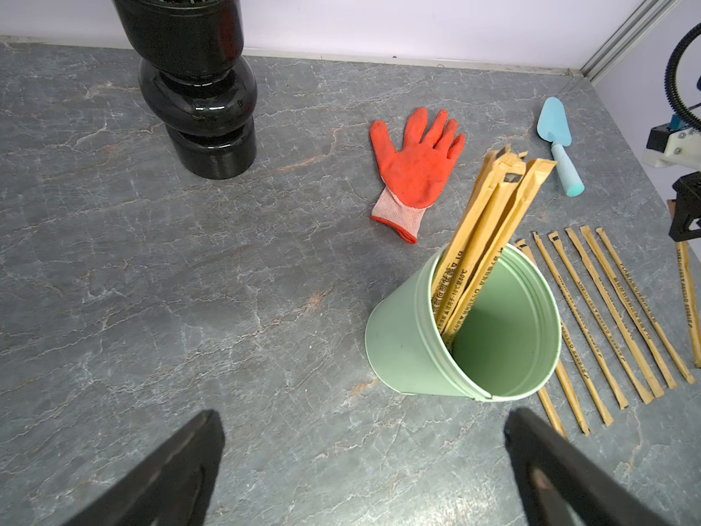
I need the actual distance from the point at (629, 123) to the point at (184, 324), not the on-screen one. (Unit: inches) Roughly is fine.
34 in
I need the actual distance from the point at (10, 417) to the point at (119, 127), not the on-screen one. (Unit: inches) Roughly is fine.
11 in
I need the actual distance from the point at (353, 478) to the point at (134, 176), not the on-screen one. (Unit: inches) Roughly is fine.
15 in
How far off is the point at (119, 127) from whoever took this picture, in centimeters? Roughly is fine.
35 cm
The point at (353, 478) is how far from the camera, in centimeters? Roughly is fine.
28 cm
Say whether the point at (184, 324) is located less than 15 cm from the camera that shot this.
no
